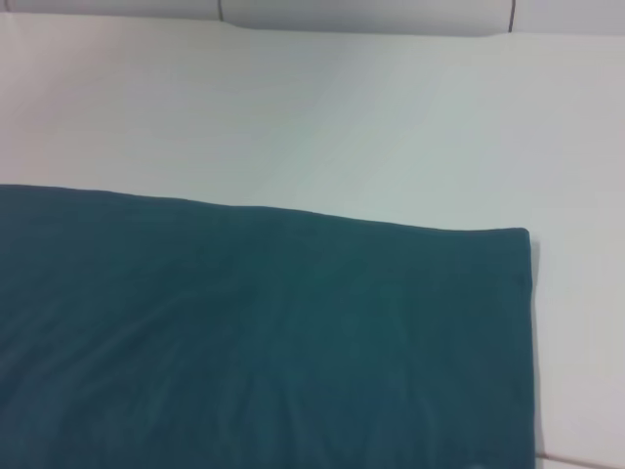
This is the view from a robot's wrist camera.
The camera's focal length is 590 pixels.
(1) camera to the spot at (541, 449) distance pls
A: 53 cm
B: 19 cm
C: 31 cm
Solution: C
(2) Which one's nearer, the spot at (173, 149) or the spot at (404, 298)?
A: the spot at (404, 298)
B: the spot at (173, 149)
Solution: A
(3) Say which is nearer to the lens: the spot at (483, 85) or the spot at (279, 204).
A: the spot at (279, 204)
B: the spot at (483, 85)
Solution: A
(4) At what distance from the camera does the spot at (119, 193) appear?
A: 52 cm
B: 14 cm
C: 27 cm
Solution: A
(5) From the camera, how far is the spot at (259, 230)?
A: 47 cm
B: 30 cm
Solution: A
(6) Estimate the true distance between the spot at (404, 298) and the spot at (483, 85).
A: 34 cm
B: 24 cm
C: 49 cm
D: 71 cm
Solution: A
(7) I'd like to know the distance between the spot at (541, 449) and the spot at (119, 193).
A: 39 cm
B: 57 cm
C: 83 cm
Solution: A
